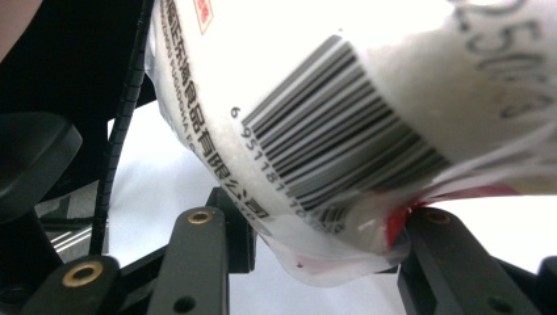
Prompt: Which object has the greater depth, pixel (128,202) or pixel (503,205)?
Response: pixel (128,202)

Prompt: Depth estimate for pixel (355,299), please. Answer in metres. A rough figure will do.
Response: 0.14

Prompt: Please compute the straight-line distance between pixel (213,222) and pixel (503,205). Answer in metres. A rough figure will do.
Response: 0.17

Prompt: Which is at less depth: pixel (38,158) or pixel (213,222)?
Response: pixel (213,222)

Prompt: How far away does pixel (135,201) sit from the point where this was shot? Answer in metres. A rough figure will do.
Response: 0.23

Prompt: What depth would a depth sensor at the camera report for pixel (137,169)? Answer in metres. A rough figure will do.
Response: 0.26

